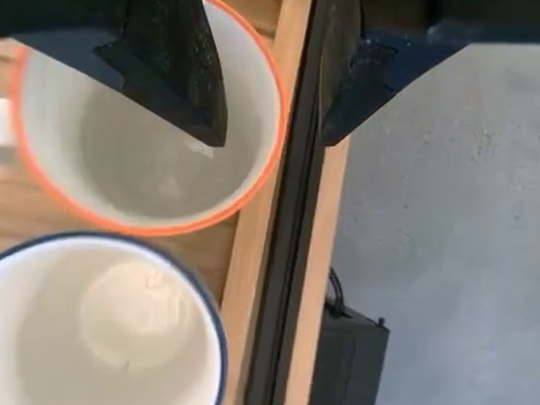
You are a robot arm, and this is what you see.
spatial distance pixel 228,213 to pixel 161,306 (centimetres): 11.6
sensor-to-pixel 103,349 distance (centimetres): 21.9
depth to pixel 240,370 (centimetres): 22.7
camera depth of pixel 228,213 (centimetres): 13.7
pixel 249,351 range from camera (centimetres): 23.3
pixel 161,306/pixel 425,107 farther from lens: pixel 425,107
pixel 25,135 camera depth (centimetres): 13.7
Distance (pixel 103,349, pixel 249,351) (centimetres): 7.3
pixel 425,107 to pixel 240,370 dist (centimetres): 102.6
